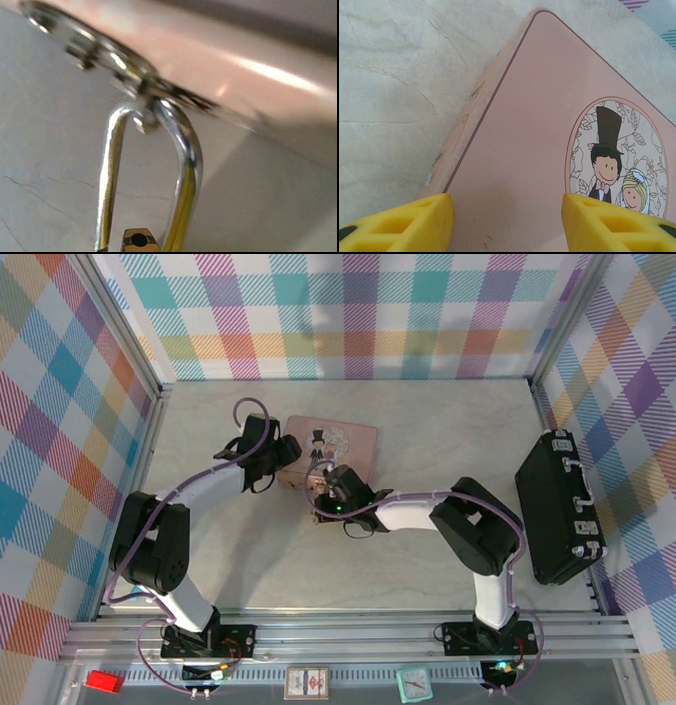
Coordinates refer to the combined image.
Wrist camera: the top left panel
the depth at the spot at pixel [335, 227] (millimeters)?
Roughly 94 millimeters.
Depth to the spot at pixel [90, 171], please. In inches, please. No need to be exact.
5 inches from the camera.
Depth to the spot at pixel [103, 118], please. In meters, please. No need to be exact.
Depth: 0.14 meters.
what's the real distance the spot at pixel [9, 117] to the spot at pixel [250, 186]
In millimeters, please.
Somewhere around 117 millimeters.
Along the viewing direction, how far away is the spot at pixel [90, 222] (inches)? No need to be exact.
5 inches.
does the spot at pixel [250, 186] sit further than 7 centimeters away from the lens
Yep.
